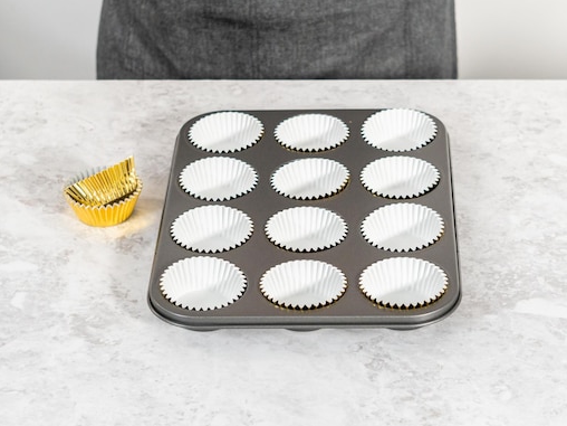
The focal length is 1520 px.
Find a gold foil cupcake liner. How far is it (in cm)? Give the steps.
Pixel: (106, 210)
Opposite edges: (76, 215), (135, 204)
Apparent size = √((135 − 76)² + (215 − 204)²) = 60 px
Real size ≈ 5.5 cm
Depth = focal length × real size / apparent size = 1520 × 5.5 / 60 = 139.3 cm
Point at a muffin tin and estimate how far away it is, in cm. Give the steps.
Pixel: (307, 220)
Opposite edges: (160, 232), (452, 211)
Apparent size = √((452 − 160)² + (232 − 211)²) = 293 px
Real size ≈ 26.0 cm
Depth = focal length × real size / apparent size = 1520 × 26.0 / 293 = 134.9 cm
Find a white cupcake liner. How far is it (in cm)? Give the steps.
Pixel: (303, 284)
Opposite edges: (260, 285), (347, 283)
Apparent size = √((347 − 260)² + (285 − 283)²) = 87 px
Real size ≈ 7.3 cm
Depth = focal length × real size / apparent size = 1520 × 7.3 / 87 = 127.5 cm
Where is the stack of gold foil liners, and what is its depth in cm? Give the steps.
Pixel: (105, 195)
Opposite edges: (71, 208), (138, 178)
Apparent size = √((138 − 71)² + (208 − 178)²) = 73 px
Real size ≈ 6.9 cm
Depth = focal length × real size / apparent size = 1520 × 6.9 / 73 = 143.7 cm
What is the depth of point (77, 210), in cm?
139.9
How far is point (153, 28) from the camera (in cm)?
179.3
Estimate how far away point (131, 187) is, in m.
1.429
